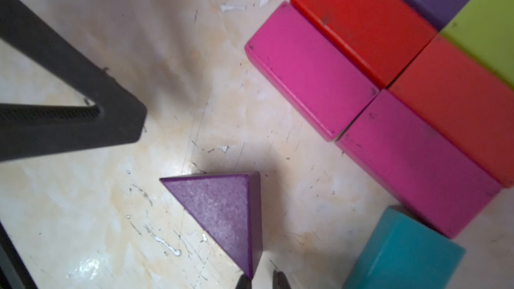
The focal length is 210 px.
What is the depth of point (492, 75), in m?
0.086
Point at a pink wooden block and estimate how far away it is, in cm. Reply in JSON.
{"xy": [325, 88], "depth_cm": 9.7}
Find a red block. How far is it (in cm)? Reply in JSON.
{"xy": [494, 125], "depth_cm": 8.6}
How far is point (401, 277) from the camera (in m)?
0.091
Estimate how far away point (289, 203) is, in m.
0.114
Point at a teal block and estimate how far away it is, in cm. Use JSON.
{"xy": [409, 260], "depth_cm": 9.1}
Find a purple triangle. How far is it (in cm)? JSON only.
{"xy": [219, 198], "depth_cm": 8.9}
